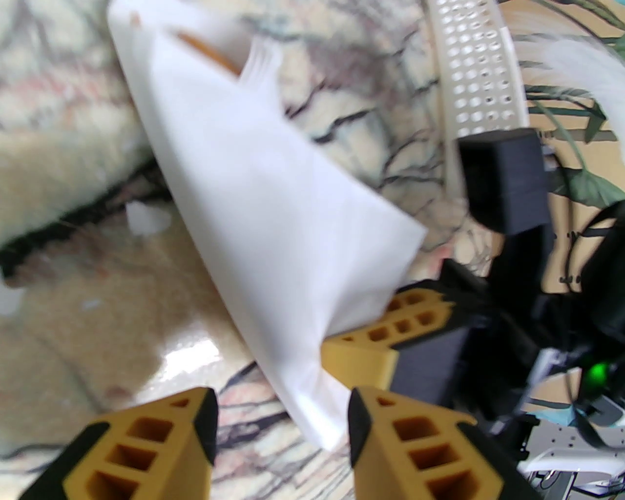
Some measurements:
(1) Is the gap between the camera and the point at (378, 382) smaller than 8 cm? True or false?
Solution: false
(2) Distance from camera to the point at (50, 206): does it exceed 3 cm? True or false?
Solution: true
(3) Estimate the camera's range to the point at (197, 166).
Solution: 10 cm
(4) Measure the point at (50, 206) to the point at (78, 327), straight line.
Solution: 4 cm
(5) Which is further into the scene, the point at (19, 164) or the point at (235, 441)?
Solution: the point at (235, 441)
